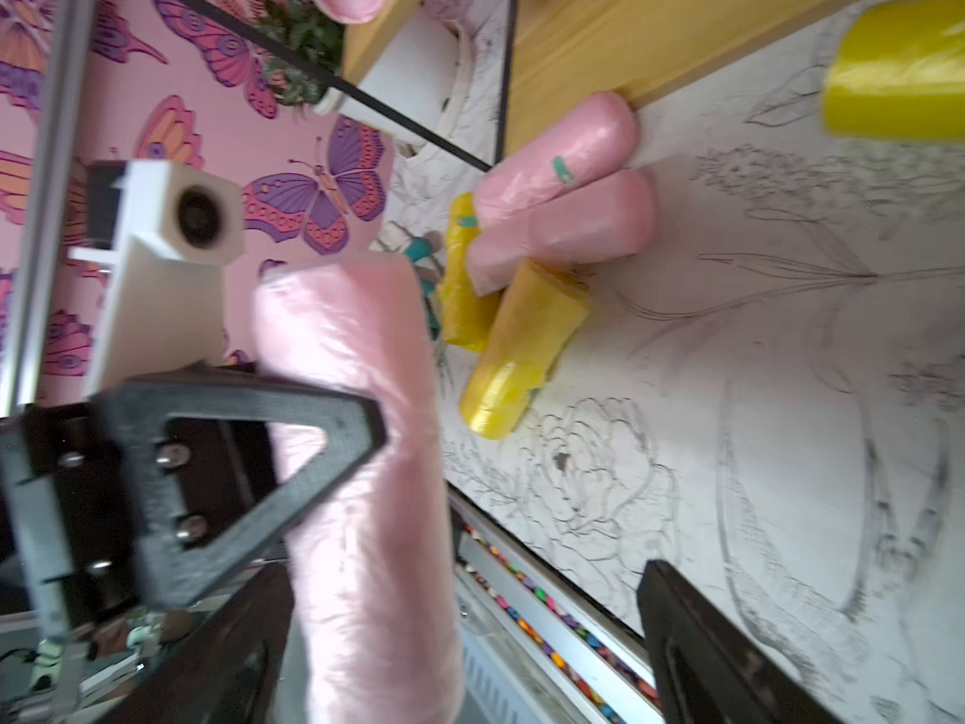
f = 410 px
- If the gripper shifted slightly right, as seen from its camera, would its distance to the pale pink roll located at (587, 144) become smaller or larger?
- Smaller
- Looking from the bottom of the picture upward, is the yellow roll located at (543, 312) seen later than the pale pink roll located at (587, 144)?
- No
